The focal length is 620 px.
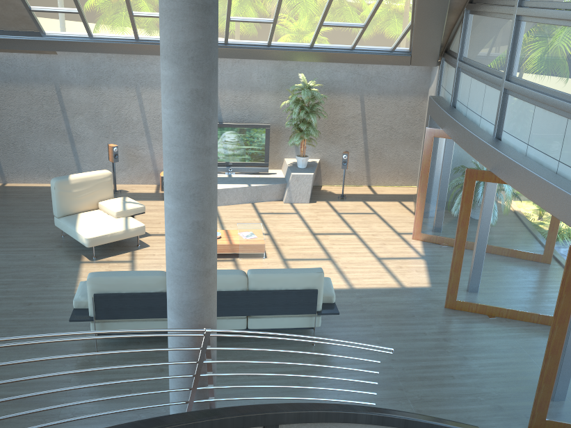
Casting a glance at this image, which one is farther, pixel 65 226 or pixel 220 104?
pixel 220 104

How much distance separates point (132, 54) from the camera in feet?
36.9

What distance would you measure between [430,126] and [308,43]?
8.74ft

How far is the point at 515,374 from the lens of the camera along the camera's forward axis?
6908 mm

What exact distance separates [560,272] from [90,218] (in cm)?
691

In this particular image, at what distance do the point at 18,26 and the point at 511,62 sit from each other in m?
7.83

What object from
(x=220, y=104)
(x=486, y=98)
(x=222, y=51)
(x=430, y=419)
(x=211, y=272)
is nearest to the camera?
(x=430, y=419)

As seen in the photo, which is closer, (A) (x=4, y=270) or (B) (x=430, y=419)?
(B) (x=430, y=419)

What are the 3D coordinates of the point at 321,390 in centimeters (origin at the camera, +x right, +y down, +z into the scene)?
(38, 188, 648)

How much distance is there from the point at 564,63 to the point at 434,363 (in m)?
3.58

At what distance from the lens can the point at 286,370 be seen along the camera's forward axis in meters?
6.80

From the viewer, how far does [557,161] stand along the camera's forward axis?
654cm

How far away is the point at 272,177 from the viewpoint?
12.6 metres

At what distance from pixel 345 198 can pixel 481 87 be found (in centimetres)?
444

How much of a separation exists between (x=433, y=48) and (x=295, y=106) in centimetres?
276

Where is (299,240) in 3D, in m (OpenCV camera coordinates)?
(0.24, 0.44, 10.45)

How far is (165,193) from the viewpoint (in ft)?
14.5

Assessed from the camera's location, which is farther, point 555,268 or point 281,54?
point 281,54

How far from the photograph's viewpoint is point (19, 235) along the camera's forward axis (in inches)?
398

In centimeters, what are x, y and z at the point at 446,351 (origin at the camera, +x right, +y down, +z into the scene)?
(194, 165, 731)

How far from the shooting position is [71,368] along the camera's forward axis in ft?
21.9

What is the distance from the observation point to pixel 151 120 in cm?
1253

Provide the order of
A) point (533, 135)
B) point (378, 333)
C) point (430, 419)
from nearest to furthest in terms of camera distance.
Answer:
point (430, 419) → point (533, 135) → point (378, 333)
